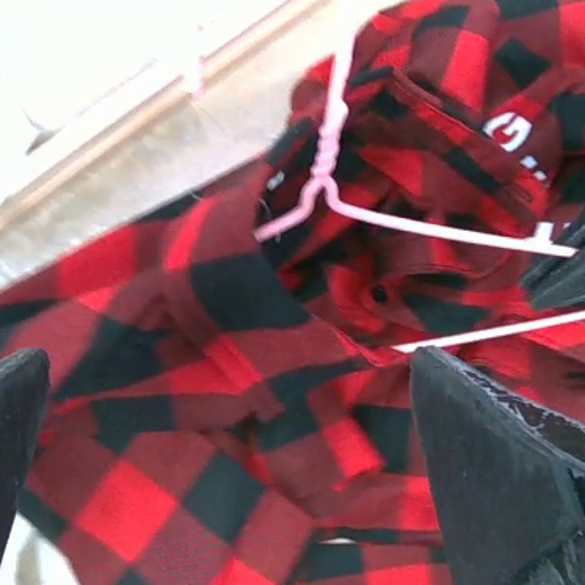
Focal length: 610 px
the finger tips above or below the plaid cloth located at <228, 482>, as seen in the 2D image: above
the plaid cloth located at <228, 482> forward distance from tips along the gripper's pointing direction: 1.9 in
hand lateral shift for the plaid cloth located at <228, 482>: 0.4 in left
